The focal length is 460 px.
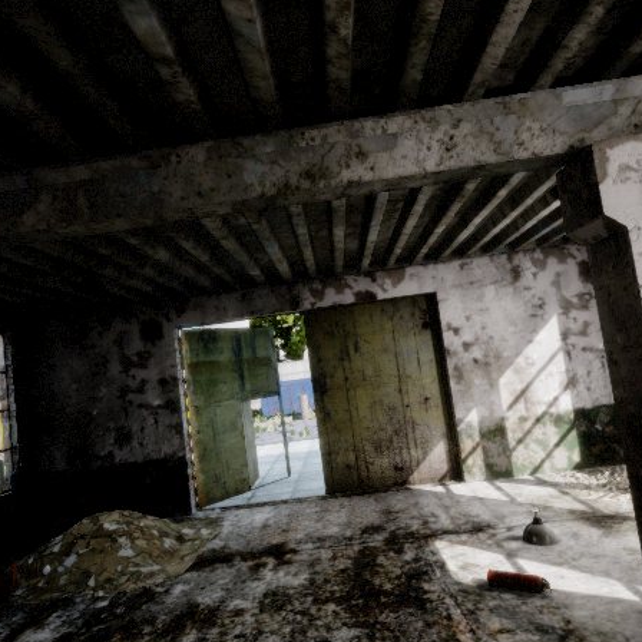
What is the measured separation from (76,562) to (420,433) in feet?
21.3

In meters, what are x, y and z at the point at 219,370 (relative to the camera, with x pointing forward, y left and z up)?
(10.53, 2.34, -1.16)

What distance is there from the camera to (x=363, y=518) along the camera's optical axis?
7.75 metres

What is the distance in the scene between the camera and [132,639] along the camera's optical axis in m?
4.75

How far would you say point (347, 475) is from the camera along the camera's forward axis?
9.47m

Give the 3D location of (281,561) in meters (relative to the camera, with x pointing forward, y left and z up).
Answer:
(6.35, 0.56, -3.39)

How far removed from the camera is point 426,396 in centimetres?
959

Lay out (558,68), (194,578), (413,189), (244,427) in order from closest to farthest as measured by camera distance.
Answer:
(558,68)
(413,189)
(194,578)
(244,427)

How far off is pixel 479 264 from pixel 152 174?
7577 millimetres

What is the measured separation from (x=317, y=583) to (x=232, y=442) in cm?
532

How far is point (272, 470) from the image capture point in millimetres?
13152

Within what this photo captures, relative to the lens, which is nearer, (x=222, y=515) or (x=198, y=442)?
(x=222, y=515)

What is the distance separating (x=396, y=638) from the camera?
167 inches

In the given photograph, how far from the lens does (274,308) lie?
9.61m

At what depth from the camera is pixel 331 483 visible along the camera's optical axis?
9470mm

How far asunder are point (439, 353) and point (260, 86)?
751 centimetres

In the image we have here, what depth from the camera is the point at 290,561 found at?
249 inches

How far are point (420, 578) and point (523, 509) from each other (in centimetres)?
276

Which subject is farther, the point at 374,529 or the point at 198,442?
the point at 198,442

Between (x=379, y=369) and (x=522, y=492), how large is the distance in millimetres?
3474

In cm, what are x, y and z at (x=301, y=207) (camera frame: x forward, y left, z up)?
(555, 23, 136)

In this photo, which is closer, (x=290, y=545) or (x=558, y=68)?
(x=558, y=68)

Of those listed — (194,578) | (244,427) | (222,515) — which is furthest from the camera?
(244,427)
